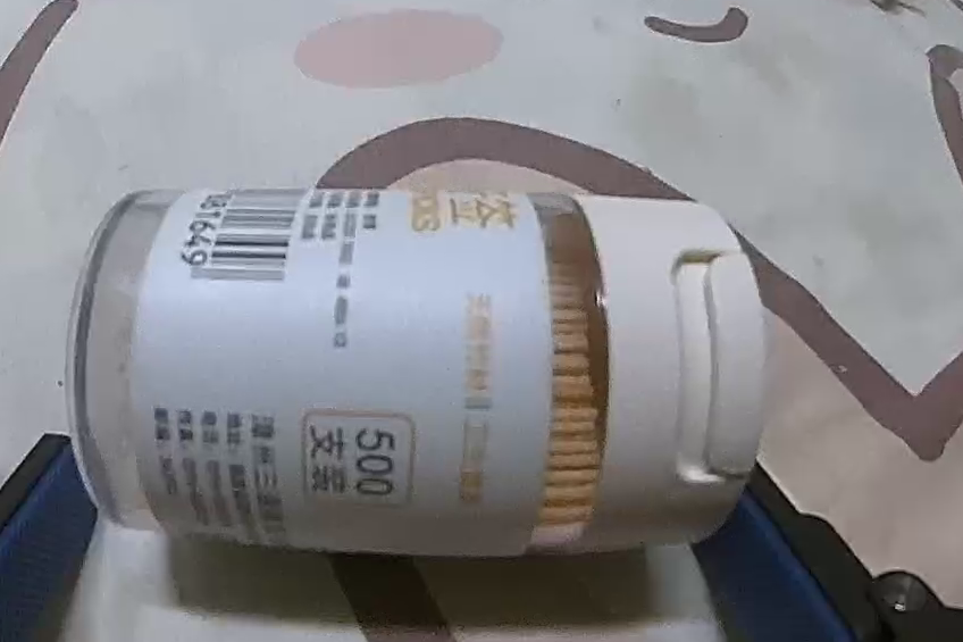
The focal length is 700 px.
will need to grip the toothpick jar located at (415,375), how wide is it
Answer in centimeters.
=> 4.4 cm.
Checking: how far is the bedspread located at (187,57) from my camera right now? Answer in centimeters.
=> 16.1 cm.
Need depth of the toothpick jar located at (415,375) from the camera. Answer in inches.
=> 2.8 in.
